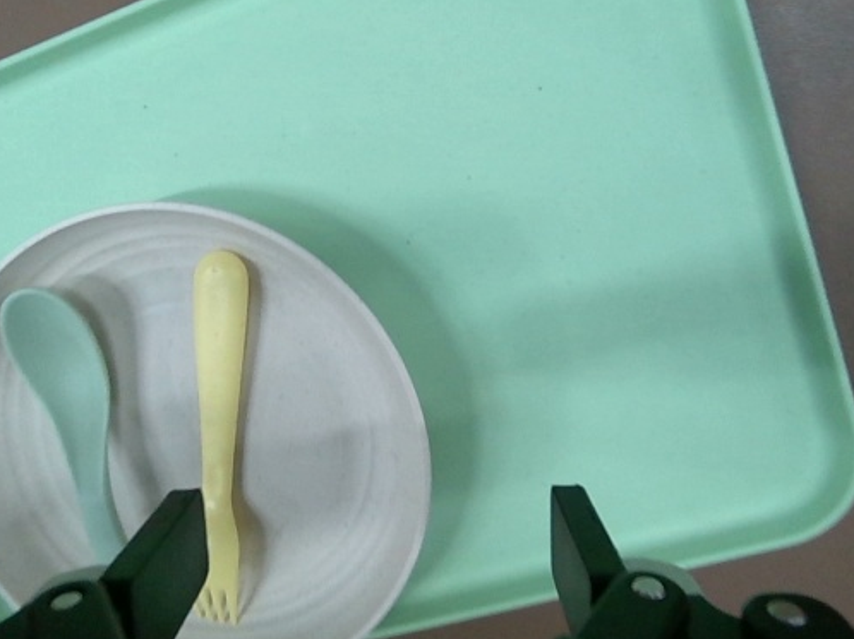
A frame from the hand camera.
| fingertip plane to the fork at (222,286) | 0.095 meters |
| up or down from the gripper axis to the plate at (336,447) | Down |
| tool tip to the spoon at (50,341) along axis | 0.099 meters |
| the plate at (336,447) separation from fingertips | 0.109 meters |
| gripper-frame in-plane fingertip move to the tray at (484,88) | Right 0.034 meters, up 0.114 meters |
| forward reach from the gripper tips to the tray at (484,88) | 0.091 meters |
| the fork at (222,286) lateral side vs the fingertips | Left |
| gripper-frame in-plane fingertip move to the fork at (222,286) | Left 0.065 meters, up 0.040 meters |
